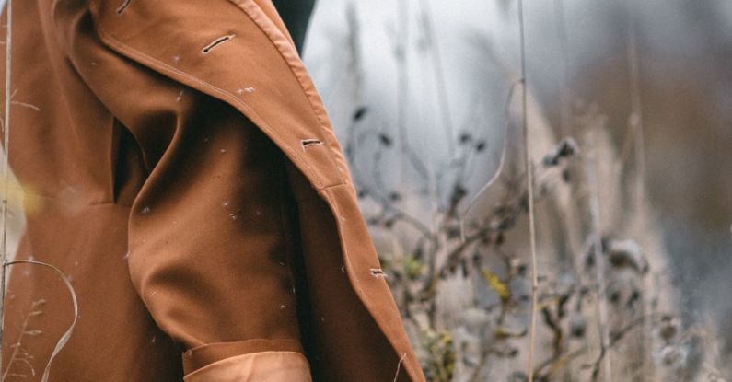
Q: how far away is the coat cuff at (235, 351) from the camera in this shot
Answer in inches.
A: 55.6 inches
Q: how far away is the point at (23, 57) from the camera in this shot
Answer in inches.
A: 63.2 inches
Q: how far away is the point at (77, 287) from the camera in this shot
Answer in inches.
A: 59.4 inches
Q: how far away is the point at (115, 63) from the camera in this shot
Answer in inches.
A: 58.8 inches
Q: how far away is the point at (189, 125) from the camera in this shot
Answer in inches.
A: 57.7 inches
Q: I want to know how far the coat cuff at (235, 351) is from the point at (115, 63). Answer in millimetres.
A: 374 millimetres
